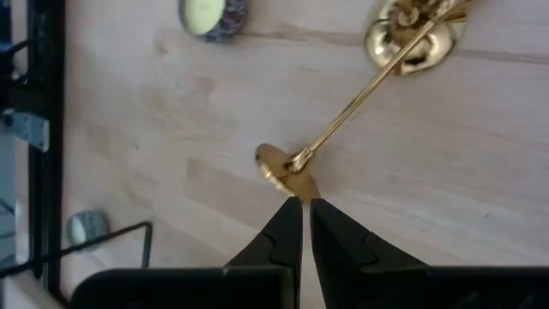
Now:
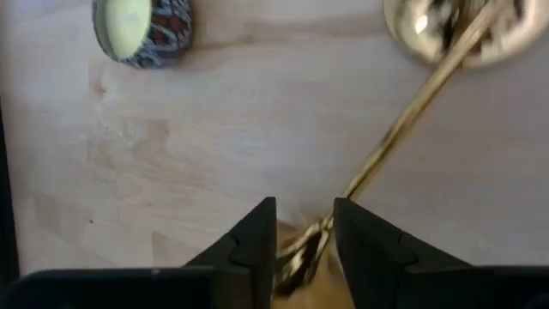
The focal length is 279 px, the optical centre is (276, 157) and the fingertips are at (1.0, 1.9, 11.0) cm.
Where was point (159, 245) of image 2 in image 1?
[193, 168]
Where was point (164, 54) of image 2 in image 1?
[224, 35]
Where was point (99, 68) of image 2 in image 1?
[164, 33]
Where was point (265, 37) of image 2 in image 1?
[291, 35]
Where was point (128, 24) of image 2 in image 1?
[202, 10]
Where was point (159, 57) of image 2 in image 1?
[220, 36]
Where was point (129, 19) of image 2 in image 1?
[203, 7]
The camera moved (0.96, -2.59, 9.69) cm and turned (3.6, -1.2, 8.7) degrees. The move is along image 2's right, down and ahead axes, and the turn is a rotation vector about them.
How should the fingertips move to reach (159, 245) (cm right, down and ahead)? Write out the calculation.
Same point in image 1: (193, 168)
Lens distortion: small
With the camera's turn undone = (193, 168) rotated by (-3.6, 1.2, -8.7) degrees = (203, 197)
Shift in y = 197 − 245 = -48 px
Pixels from centre = 197 − 157 = 40 px
Depth = (focal length × move down − pixels from centre × move ahead) ÷ shift = (279 × (-2.59) − 40 × 9.69) ÷ (-48) = (-722.61 − 387.6) ÷ (-48) = -1110.21 ÷ (-48) = 23.1 cm
Right of the camera = (x − centre x) × depth ÷ focal length = (159 − 276) × 23.1 ÷ 279 = -9.7 cm
Down from the camera = (y − centre y) × depth ÷ focal length = (245 − 157) × 23.1 ÷ 279 = 7.3 cm
Offset = (right, down, depth) − fingertips = (-9.7, 7.3, 23.1) − (1.0, 1.9, 11.0) = (-10.7, 5.4, 12.1) cm
If I closed now, would that point be between the fingertips? no
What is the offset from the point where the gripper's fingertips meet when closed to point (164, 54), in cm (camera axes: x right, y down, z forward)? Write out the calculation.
Same point in image 1: (224, 35)
Lens distortion: small
With the camera's turn undone = (224, 35) rotated by (-3.6, 1.2, -8.7) degrees = (215, 64)
Shift in x = 215 − 164 = 51 px
Pixels from centre = 215 − 276 = -61 px
Depth = (focal length × move right − pixels from centre × move ahead) ÷ shift = (279 × 0.96 − (-61) × 9.69) ÷ 51 = (267.84 − (-591.09)) ÷ 51 = 858.93 ÷ 51 = 16.8 cm
Right of the camera = (x − centre x) × depth ÷ focal length = (164 − 276) × 16.8 ÷ 279 = -6.7 cm
Down from the camera = (y − centre y) × depth ÷ focal length = (54 − 157) × 16.8 ÷ 279 = -6.2 cm
Offset = (right, down, depth) − fingertips = (-6.7, -6.2, 16.8) − (1.0, 1.9, 11.0) = (-7.7, -8.1, 5.8) cm
If I closed now, would that point be between the fingertips? no
